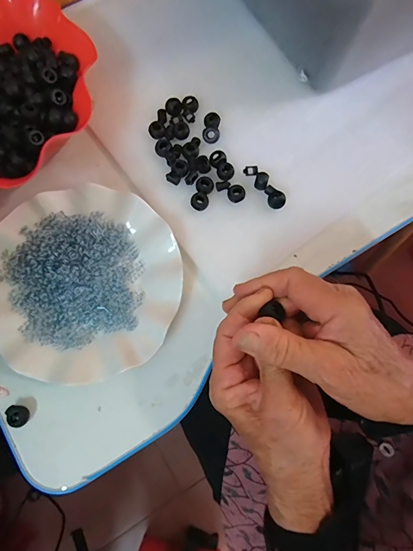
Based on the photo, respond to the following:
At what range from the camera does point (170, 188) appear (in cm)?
36.0

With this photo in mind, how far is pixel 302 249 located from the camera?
14.14 inches

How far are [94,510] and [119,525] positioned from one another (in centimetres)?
7.2

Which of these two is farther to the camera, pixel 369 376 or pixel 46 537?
pixel 46 537

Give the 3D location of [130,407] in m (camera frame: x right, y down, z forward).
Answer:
(-0.068, 0.119, 0.320)

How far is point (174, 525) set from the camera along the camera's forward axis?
86.9 cm

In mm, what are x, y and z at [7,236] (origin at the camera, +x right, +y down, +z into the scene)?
(-189, -37, 337)

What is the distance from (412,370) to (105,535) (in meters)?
0.960

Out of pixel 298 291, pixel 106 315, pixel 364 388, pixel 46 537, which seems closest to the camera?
pixel 364 388

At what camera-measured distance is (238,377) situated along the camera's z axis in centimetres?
24.4

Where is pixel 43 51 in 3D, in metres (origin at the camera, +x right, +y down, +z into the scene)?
(-0.168, -0.231, 0.363)

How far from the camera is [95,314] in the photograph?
1.075 ft

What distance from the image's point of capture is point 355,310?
213mm

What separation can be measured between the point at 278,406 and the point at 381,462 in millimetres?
189

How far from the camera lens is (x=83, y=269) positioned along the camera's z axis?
1.091 ft

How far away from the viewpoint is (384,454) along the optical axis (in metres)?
0.336

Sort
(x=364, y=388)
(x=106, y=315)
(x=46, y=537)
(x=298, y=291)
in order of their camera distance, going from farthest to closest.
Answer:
1. (x=46, y=537)
2. (x=106, y=315)
3. (x=298, y=291)
4. (x=364, y=388)

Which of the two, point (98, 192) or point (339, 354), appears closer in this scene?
point (339, 354)

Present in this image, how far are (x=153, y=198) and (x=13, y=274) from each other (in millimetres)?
150

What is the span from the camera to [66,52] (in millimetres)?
360

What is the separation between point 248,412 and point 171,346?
11.7cm

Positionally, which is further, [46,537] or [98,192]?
[46,537]

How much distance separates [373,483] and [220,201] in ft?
0.992
